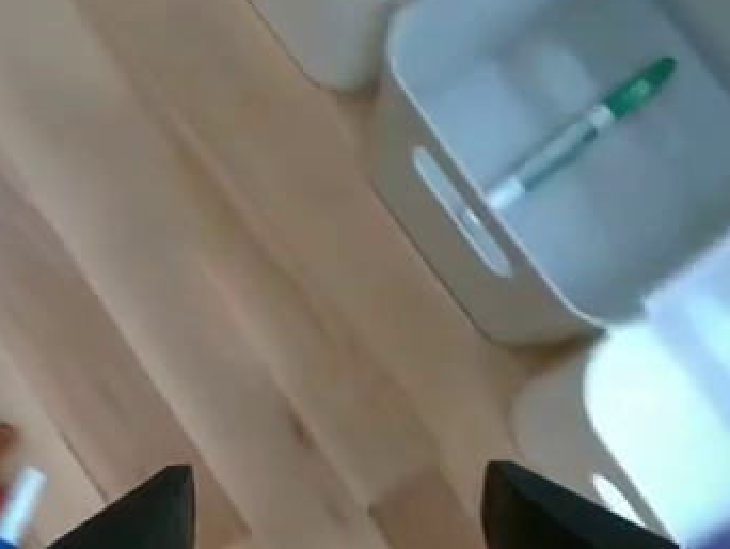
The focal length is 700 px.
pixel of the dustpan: Dustpan not visible
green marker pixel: x=579, y=127
